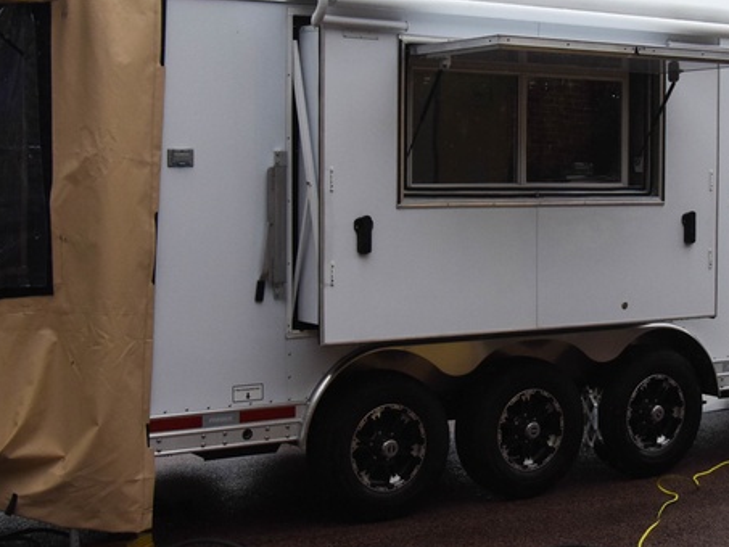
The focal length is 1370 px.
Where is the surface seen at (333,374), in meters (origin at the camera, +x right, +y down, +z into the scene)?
(-0.15, 0.49, 6.75)

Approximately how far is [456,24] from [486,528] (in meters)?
2.52

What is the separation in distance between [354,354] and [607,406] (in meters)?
1.82

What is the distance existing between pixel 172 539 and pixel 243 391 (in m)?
0.82

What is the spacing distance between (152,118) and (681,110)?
134 inches

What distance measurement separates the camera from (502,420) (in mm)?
7426

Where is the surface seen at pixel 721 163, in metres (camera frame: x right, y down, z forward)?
(2.09, -0.65, 8.29)

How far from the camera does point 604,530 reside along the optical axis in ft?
23.0

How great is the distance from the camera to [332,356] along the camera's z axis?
22.3 feet

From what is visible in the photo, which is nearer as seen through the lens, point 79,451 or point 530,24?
point 79,451

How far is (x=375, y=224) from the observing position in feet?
21.9

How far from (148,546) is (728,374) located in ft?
12.9

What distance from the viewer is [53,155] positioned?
19.5 ft

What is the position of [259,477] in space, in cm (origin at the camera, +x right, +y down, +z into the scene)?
(-62, 120, 811)

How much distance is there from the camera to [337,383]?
6.83 m

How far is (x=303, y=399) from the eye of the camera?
22.1ft

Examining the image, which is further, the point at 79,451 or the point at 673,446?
the point at 673,446

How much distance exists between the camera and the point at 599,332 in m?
7.83

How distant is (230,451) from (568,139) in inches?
101

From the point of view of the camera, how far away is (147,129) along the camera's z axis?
19.7 ft
